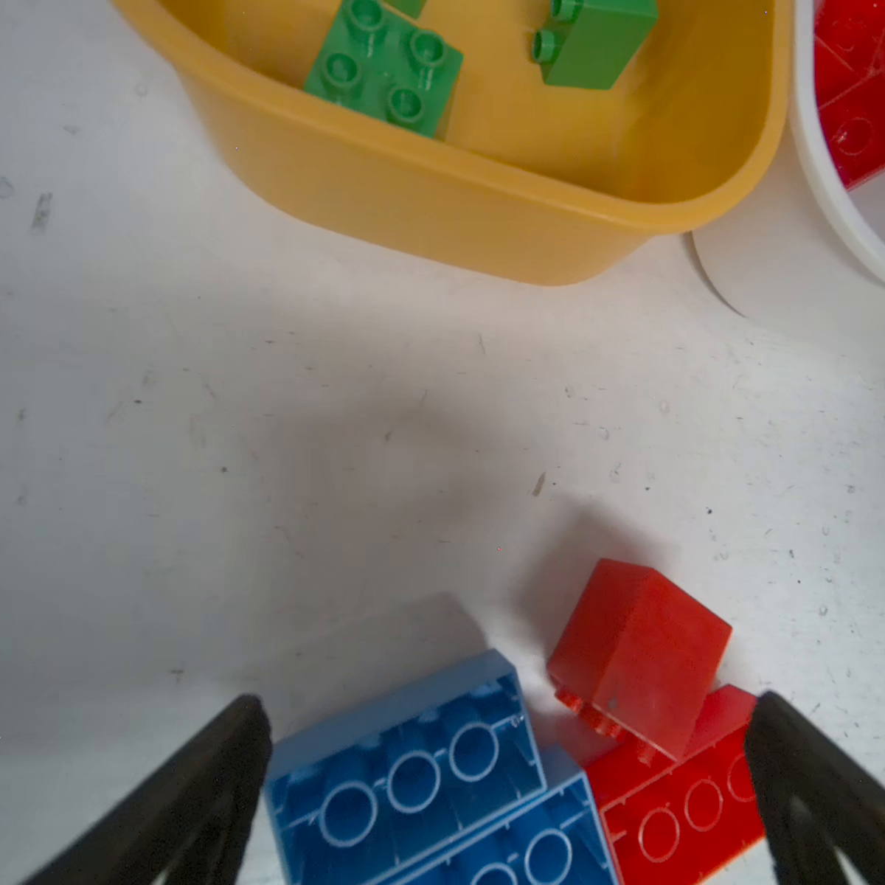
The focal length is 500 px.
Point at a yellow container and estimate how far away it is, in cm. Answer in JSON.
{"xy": [519, 216], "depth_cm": 11.7}
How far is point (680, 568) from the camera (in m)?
0.178
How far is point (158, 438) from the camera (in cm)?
13.6
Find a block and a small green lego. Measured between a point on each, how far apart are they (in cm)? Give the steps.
Block: at (416, 766), depth: about 12.6 cm
Small green lego: at (588, 41), depth: about 16.8 cm
Difference in the image plane: about 20.9 cm
Depth difference = 16.8 - 12.6 = 4.2 cm
Distance = sqrt(difference in the image plane^2 + depth difference^2) = sqrt(20.9^2 + 4.2^2) = 21.3 cm
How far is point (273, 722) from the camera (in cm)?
13.5
